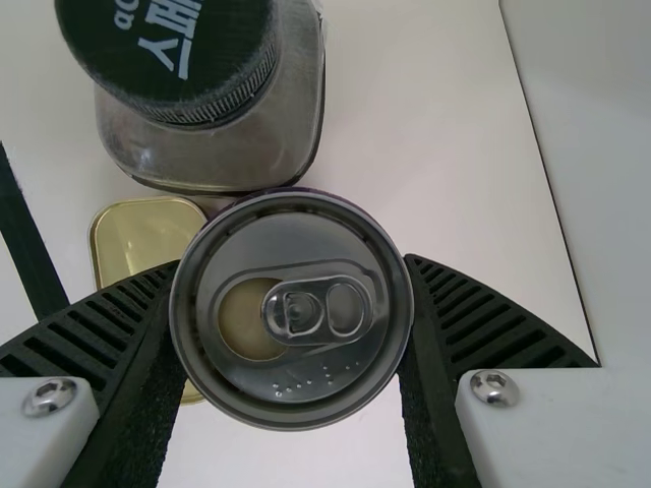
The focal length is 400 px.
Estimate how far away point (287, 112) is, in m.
0.10
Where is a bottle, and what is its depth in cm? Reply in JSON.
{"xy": [209, 85], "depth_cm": 7.1}
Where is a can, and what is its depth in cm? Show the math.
Location: (292, 297)
Endpoints: (182, 363), (400, 255)
Size in the image = √((400 − 182)² + (363 − 255)²) = 243 px
Physical size ≈ 5.4 cm
Distance from the camera = focal length × physical size / size in the image = 400 × 5.4 / 243 = 8.9 cm
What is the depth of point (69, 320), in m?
0.08
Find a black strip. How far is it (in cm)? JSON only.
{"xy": [46, 294], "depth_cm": 22.8}
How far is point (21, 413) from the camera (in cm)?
6.0
